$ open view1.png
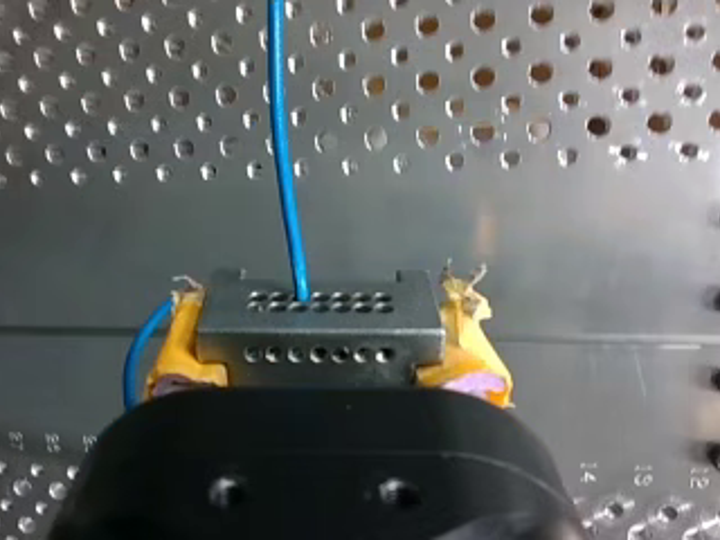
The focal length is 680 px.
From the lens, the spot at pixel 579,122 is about 270 mm away.
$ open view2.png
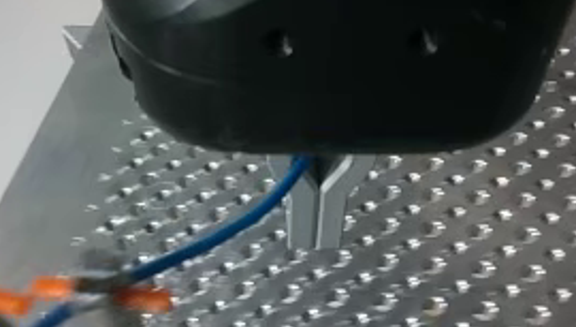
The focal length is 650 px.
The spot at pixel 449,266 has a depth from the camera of 280 mm.
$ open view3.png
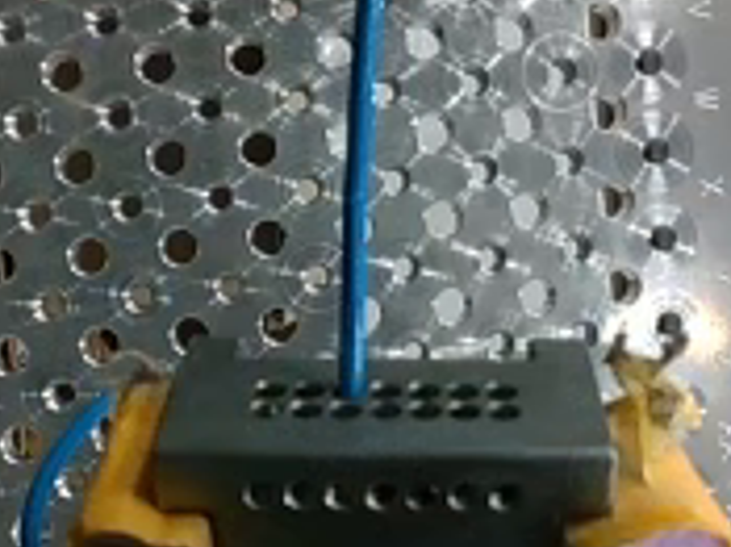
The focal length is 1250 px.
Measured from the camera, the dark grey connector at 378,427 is 121 mm away.
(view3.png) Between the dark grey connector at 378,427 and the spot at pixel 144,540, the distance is 24 mm.
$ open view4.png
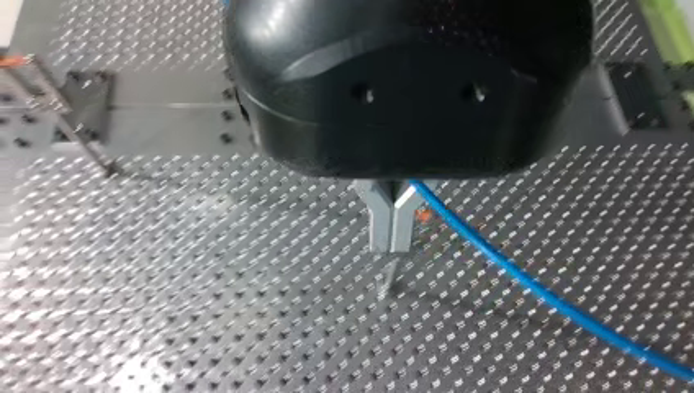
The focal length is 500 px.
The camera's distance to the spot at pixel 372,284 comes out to 472 mm.
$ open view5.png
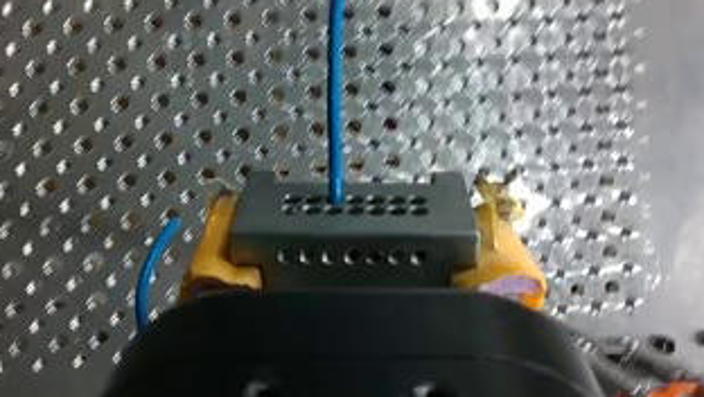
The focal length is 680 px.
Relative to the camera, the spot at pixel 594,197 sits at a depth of 398 mm.
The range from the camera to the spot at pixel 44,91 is 364 mm.
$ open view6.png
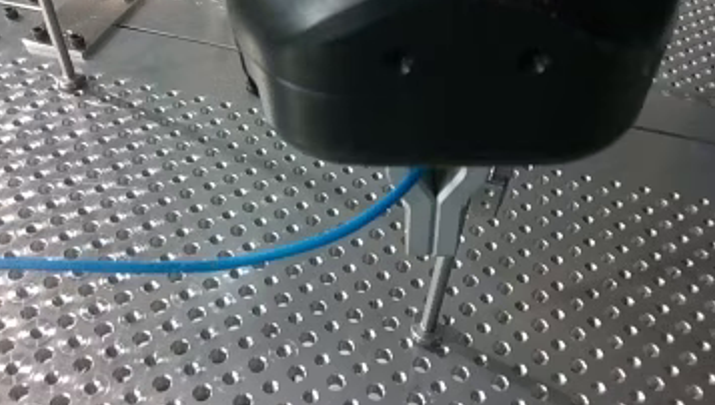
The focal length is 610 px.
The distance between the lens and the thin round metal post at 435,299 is 297 mm.
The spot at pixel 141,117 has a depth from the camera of 435 mm.
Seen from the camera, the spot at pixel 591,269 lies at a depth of 361 mm.
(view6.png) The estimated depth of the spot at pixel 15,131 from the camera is 412 mm.
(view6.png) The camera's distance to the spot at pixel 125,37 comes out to 497 mm.
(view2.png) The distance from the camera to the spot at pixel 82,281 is 87 mm.
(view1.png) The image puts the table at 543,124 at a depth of 274 mm.
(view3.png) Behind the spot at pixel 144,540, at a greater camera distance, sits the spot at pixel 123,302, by 176 mm.
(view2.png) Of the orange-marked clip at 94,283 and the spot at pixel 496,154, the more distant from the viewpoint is the spot at pixel 496,154.
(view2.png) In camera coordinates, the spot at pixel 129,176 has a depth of 318 mm.
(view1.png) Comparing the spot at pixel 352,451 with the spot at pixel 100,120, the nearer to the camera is the spot at pixel 352,451.
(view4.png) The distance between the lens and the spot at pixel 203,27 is 608 mm.
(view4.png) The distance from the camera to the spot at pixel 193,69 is 579 mm.
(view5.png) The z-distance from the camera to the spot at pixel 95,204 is 370 mm.
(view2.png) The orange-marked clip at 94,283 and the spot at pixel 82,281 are 2 mm apart.
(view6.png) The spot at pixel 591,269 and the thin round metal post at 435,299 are 121 mm apart.
